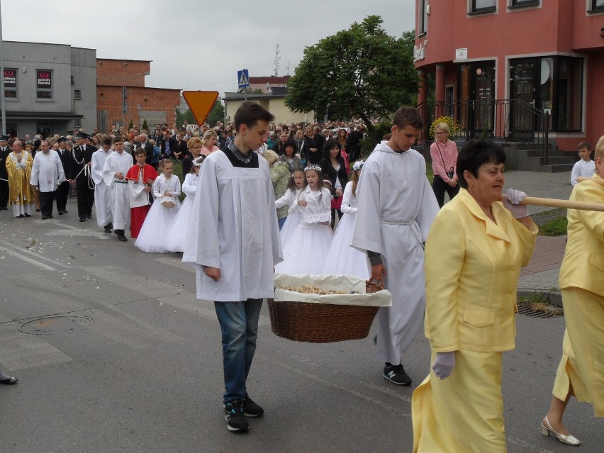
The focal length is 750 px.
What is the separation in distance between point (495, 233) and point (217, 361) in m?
3.44

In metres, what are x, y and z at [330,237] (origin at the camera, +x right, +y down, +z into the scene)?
(0.40, 0.15, 10.58)

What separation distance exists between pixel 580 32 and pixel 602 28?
0.76 metres

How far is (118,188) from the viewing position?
618 inches

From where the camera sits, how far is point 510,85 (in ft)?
79.8

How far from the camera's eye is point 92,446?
475 cm

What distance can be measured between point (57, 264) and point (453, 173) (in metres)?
7.08

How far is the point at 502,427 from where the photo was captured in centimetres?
367

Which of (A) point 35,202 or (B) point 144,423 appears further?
(A) point 35,202

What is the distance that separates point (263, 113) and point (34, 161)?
1681 cm

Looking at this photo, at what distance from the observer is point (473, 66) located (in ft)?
83.4

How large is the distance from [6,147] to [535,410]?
21.2 metres

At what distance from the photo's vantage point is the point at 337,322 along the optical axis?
17.2 feet

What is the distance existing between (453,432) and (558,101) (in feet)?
70.7

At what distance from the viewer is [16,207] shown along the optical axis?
67.5 ft

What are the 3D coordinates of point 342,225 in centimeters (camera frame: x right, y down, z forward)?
(53, -2, 999)

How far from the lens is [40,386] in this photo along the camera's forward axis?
5.94 meters

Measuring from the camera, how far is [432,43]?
2725cm

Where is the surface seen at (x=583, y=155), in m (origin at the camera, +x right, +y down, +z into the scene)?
(4.99, -1.26, 13.36)

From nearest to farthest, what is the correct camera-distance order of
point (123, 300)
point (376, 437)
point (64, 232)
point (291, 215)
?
point (376, 437) < point (123, 300) < point (291, 215) < point (64, 232)

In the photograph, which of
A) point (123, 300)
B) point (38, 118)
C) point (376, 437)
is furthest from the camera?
point (38, 118)

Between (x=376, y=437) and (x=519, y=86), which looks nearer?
(x=376, y=437)

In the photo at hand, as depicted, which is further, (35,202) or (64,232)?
(35,202)
